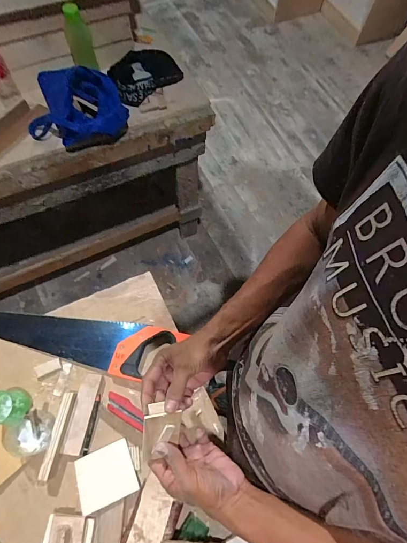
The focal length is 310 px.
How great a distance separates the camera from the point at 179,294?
4.858 ft

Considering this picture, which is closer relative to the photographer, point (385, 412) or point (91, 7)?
point (385, 412)

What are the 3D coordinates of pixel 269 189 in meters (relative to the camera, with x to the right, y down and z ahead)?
(0.354, -0.439, 1.690)

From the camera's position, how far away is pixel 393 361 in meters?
0.208

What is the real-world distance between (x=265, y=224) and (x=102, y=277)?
0.860 m

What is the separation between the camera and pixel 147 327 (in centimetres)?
63.0

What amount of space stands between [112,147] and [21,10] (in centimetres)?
37.1

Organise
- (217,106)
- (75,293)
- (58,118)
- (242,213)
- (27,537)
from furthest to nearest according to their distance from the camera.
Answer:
(217,106), (242,213), (75,293), (58,118), (27,537)

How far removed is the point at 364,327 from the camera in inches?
8.78

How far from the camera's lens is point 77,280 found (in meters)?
1.458

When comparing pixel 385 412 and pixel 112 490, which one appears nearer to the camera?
pixel 385 412

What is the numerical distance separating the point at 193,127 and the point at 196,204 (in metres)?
0.442

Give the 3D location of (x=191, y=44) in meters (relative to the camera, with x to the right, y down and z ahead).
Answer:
(-0.078, -1.391, 1.949)

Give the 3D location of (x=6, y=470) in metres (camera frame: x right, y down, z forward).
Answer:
(-0.348, 0.351, 0.531)

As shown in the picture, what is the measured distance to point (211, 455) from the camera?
0.434m

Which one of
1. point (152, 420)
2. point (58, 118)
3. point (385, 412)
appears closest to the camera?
point (385, 412)

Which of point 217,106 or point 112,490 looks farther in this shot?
point 217,106

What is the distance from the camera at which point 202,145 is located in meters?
1.098

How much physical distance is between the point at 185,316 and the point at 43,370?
0.890 m

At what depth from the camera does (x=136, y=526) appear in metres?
0.491

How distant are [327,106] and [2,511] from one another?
7.560ft

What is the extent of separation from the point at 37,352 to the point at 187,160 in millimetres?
815

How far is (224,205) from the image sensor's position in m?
1.659
